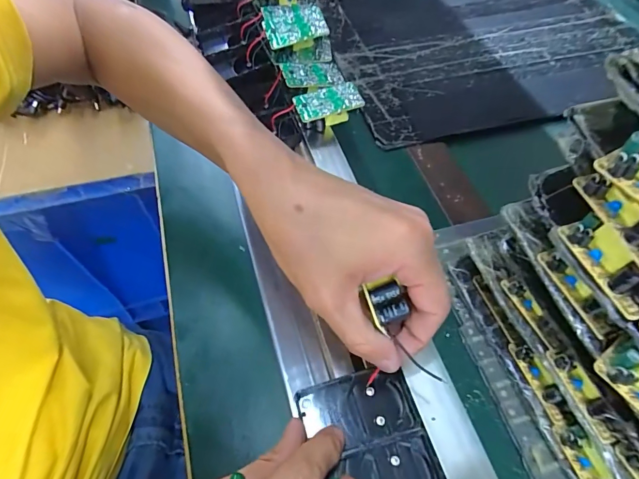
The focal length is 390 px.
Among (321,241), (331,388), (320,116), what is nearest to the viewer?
(321,241)

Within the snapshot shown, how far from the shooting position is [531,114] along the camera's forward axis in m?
0.493

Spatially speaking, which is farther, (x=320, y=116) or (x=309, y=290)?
(x=320, y=116)

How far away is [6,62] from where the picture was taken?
0.778ft

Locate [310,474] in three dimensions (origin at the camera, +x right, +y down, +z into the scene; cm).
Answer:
(-0.4, 11.3, 18.7)

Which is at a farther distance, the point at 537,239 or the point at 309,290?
the point at 537,239

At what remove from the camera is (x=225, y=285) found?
0.399 meters

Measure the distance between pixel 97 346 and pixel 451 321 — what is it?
0.365 m

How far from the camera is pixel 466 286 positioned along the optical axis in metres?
0.355

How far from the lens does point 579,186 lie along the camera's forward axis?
8.92 inches

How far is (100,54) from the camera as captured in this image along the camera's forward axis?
0.281 m

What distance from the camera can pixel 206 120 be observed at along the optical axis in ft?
0.765

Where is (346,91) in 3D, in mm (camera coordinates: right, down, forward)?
(27, -147, 385)

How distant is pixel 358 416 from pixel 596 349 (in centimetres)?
15.5

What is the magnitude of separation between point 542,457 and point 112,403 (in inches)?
15.11

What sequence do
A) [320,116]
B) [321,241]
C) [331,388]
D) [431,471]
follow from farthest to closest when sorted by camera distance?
[320,116] → [331,388] → [431,471] → [321,241]

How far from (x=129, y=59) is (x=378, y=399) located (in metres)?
0.294

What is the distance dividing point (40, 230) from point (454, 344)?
501 millimetres

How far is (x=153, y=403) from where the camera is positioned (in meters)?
0.409

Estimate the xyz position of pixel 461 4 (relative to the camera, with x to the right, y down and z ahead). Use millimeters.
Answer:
(234, -390, 645)

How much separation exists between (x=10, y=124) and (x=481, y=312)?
619 mm

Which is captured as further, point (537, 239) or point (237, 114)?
point (537, 239)

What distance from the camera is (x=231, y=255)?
1.331 feet
